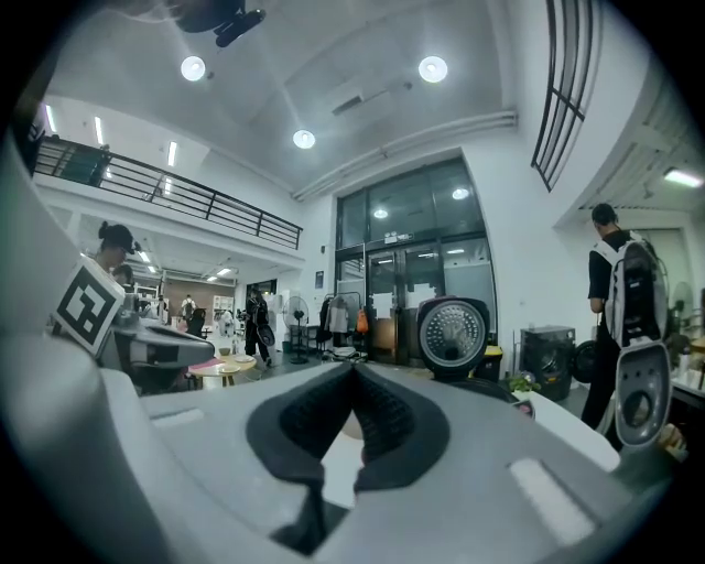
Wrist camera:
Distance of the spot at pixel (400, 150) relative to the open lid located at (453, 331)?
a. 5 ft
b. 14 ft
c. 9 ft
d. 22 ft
b
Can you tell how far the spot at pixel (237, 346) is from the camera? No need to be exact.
4 ft
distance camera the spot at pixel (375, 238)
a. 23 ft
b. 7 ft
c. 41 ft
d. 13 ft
d
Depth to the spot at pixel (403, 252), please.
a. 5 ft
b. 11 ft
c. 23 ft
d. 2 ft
b
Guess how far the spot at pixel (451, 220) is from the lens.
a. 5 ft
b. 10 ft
b
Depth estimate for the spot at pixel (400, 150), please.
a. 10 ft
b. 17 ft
a
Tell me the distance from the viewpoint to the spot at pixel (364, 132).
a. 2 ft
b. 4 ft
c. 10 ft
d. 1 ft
c
